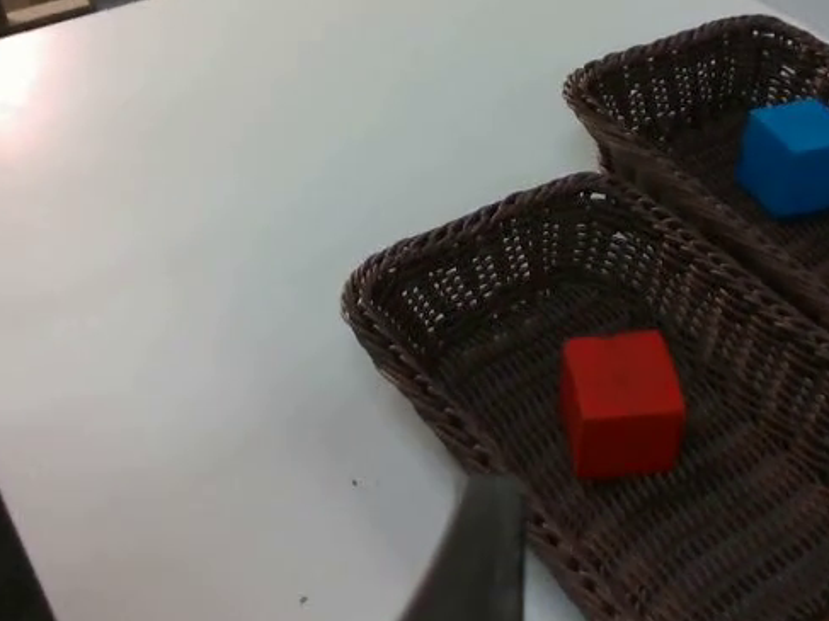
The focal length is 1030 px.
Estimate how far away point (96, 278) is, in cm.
62.4
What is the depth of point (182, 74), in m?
0.796
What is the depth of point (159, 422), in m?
0.542
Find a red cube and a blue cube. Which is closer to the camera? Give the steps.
Red cube: pixel (622, 402), depth ≈ 47.6 cm
Blue cube: pixel (799, 150), depth ≈ 61.4 cm
Compare the depths: 47.6 < 61.4
Answer: red cube
